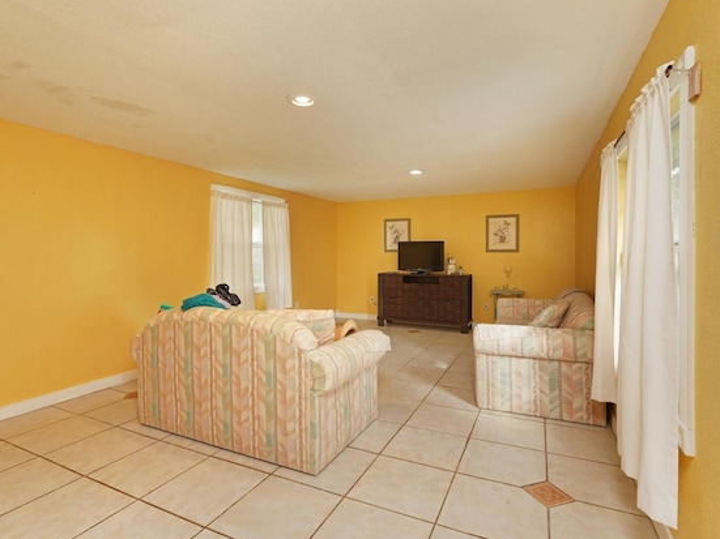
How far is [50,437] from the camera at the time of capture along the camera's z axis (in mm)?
2685

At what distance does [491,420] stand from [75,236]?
3862mm

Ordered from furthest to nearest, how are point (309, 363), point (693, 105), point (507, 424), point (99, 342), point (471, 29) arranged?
point (99, 342) → point (507, 424) → point (309, 363) → point (471, 29) → point (693, 105)

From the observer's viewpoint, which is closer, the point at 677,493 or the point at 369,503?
the point at 677,493

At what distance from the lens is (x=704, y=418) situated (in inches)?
52.8

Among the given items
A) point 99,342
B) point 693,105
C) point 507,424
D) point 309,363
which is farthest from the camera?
point 99,342

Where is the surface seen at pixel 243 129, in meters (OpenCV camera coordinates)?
(-0.98, -1.18, 3.14)

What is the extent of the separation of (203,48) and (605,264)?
2.78 m

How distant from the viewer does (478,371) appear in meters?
3.18

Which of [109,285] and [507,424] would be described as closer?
[507,424]

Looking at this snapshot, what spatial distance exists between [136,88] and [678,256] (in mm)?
3005

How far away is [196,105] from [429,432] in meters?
2.85

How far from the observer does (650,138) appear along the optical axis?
1552 mm

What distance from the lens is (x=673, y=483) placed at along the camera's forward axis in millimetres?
1461

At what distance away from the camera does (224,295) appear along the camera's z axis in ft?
11.5

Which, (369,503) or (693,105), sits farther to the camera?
(369,503)

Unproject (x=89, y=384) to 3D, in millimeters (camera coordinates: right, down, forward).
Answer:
(-2498, 1055, 3538)

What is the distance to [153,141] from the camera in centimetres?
346

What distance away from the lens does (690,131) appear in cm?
139

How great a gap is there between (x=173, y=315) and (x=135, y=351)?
50cm

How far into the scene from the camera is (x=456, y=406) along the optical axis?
3.22 metres

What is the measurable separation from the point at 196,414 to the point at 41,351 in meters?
1.73

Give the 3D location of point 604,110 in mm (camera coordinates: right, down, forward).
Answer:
(1817, -1190, 2806)
